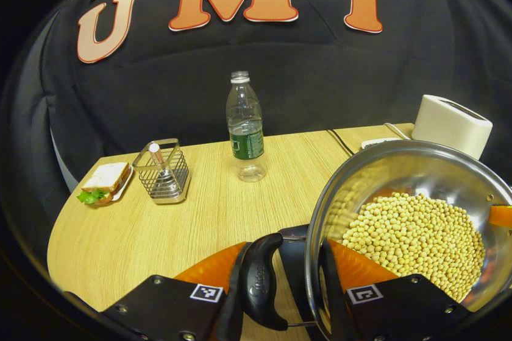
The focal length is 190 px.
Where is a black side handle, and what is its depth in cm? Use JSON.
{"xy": [258, 277], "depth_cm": 8.7}
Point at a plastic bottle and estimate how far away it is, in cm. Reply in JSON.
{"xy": [242, 106], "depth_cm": 31.3}
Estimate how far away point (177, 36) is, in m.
0.398
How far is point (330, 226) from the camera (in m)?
0.157
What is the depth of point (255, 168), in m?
0.389
